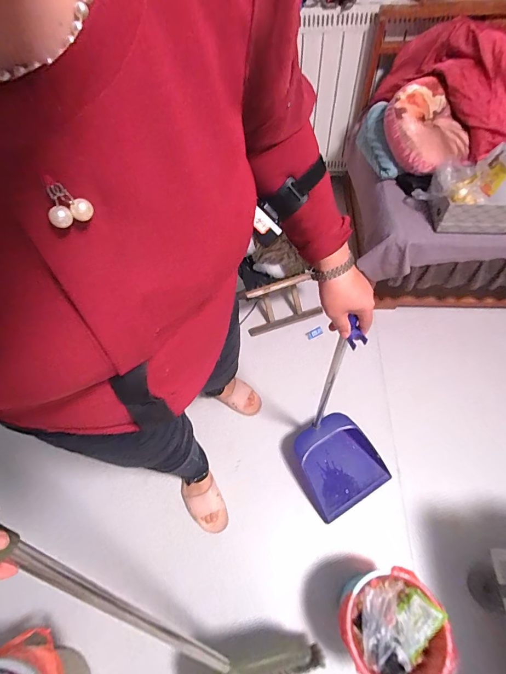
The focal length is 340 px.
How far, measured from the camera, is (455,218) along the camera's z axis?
1037 mm

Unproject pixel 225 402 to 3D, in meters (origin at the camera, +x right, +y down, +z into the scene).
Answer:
(-0.100, 0.240, 1.240)

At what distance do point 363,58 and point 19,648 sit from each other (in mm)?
2203

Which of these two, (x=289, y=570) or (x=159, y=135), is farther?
(x=289, y=570)

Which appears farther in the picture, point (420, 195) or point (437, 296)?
point (437, 296)

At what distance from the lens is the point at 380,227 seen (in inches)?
46.88

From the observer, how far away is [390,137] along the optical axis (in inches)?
45.91

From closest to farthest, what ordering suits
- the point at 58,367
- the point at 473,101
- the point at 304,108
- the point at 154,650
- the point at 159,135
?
the point at 159,135 → the point at 58,367 → the point at 304,108 → the point at 154,650 → the point at 473,101

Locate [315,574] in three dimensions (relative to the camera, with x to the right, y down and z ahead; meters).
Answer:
(0.189, 0.723, 1.026)

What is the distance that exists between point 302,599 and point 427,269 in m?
1.11

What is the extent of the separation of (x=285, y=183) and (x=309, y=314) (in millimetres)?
1060

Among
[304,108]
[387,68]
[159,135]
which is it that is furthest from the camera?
[387,68]

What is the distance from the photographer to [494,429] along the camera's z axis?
141.4cm

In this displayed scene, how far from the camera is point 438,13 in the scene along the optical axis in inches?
48.96

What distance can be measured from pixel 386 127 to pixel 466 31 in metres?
0.38

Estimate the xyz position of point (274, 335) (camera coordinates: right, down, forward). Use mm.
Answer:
(90, -6, 1434)

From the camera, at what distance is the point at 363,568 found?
1.01 metres

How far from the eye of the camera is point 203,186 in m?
0.21

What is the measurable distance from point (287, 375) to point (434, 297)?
0.71m

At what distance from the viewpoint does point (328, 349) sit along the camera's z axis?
1383mm

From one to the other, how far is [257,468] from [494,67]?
5.052 feet

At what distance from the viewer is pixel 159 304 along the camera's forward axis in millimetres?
234

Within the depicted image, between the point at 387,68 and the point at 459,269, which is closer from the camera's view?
the point at 459,269
